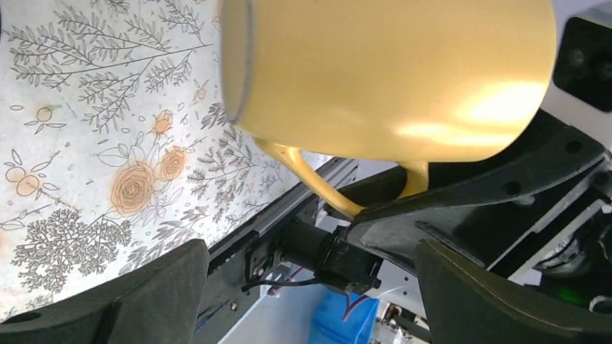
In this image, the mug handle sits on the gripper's left.
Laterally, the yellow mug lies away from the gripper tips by 24 mm right.
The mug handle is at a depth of 148 mm.
